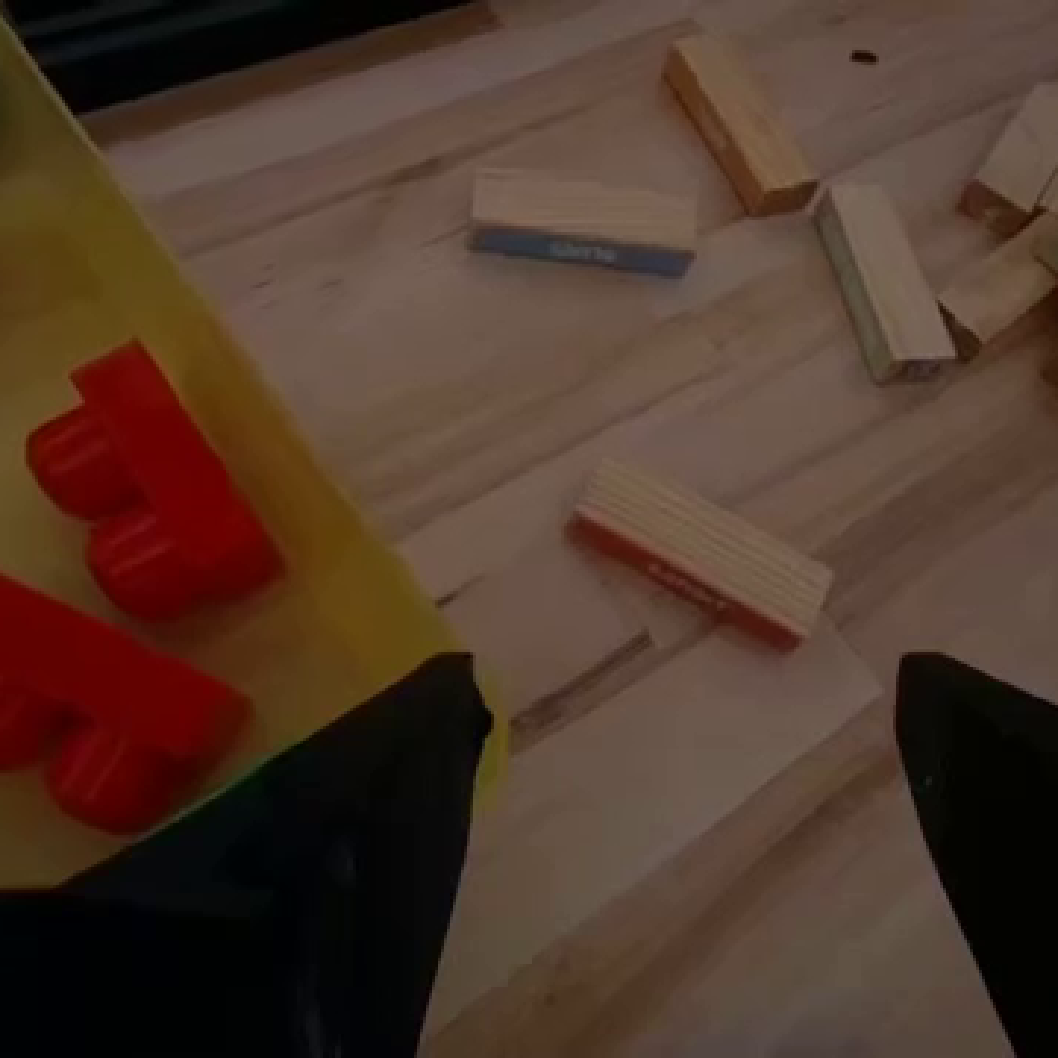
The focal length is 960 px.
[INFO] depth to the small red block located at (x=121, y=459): 0.233m.
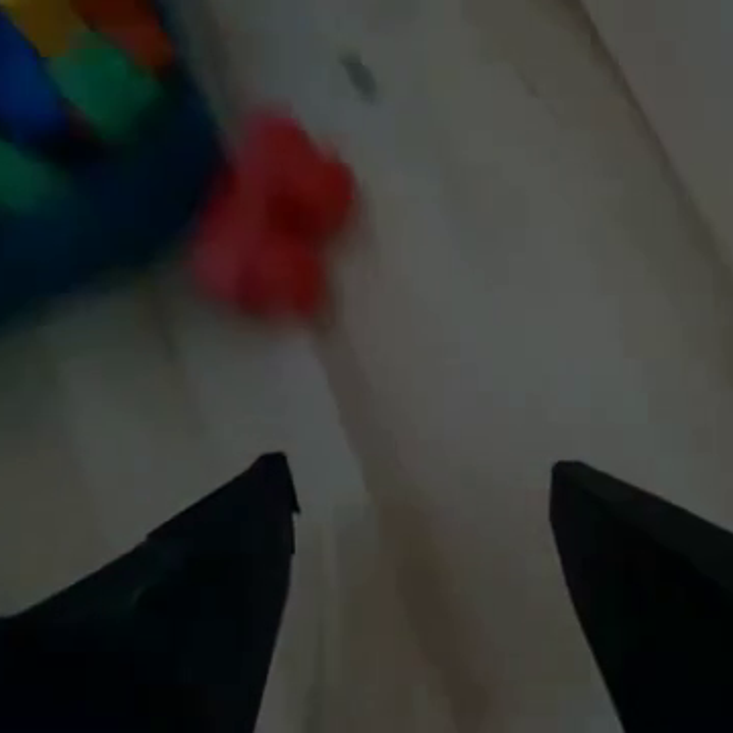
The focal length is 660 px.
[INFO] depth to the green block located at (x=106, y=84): 0.216m.
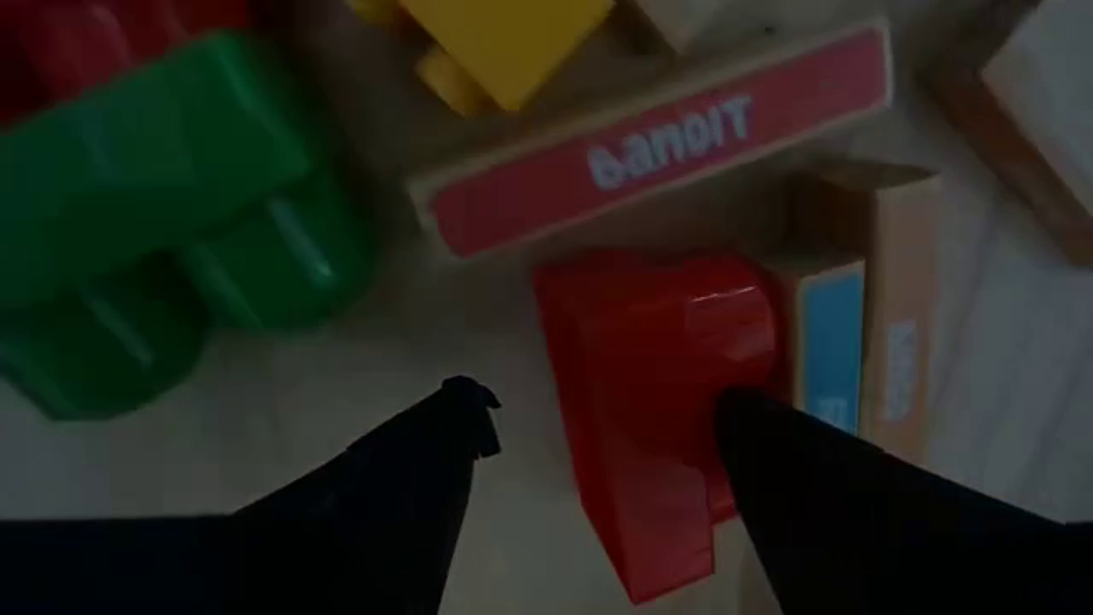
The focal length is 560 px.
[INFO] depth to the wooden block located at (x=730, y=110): 0.089m.
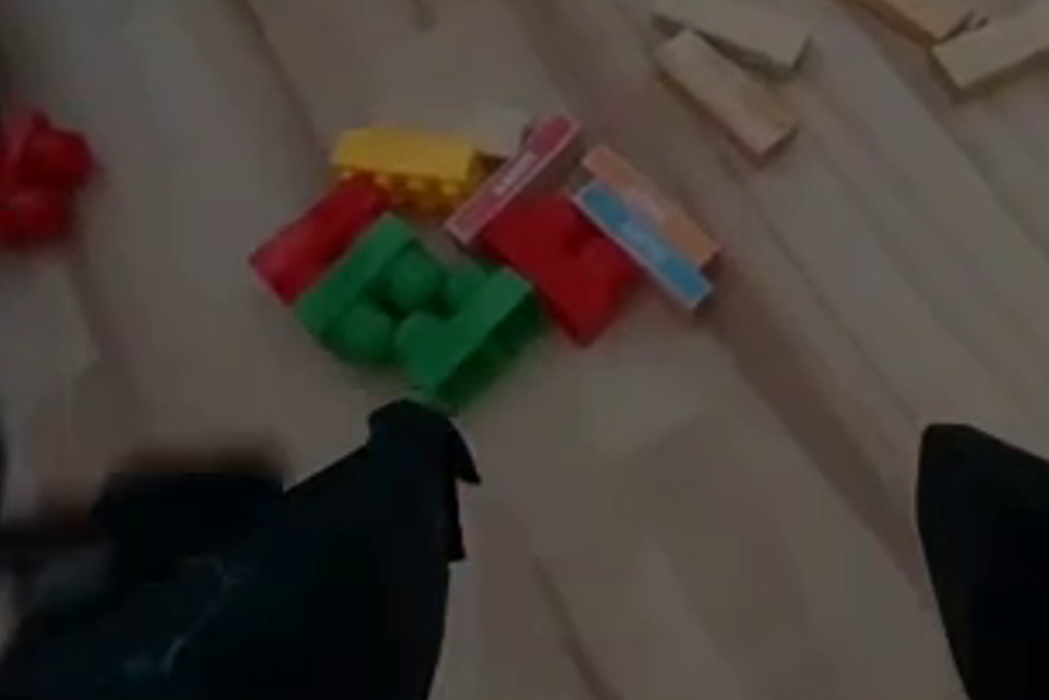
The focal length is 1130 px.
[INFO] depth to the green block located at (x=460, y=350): 0.470m.
